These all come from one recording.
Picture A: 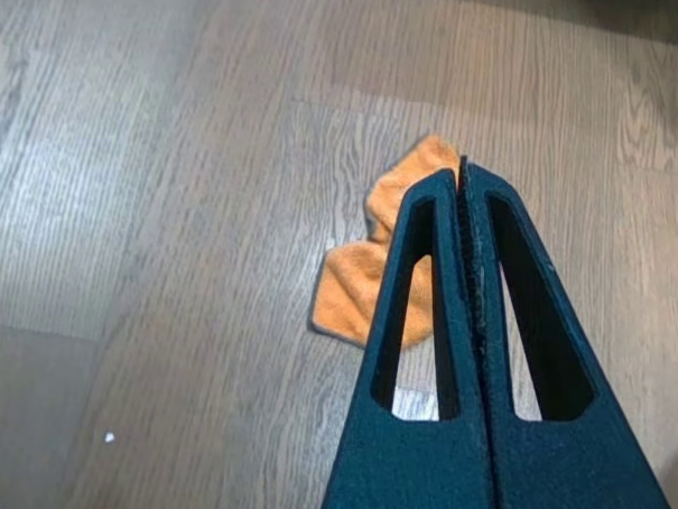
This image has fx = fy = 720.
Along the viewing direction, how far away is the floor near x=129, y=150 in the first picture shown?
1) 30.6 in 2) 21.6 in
1
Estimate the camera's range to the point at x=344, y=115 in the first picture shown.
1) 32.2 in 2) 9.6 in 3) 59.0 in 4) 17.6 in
1
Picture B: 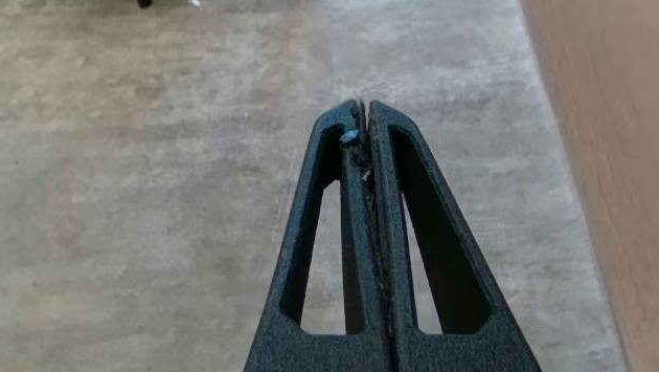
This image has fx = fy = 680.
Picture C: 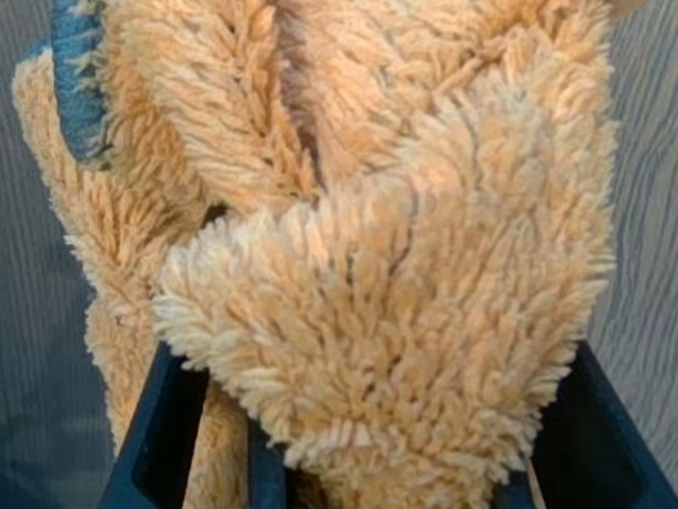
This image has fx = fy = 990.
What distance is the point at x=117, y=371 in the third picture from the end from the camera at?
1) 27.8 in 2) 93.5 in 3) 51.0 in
1
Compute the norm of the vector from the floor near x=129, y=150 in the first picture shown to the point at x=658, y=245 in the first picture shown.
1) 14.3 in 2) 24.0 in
2
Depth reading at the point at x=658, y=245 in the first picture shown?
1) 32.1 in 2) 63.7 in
1
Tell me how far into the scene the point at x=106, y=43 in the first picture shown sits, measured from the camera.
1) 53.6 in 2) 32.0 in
2
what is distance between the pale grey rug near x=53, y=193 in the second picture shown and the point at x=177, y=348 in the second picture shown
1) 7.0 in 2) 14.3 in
2
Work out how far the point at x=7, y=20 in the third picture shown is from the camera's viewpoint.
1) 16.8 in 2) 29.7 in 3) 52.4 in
1
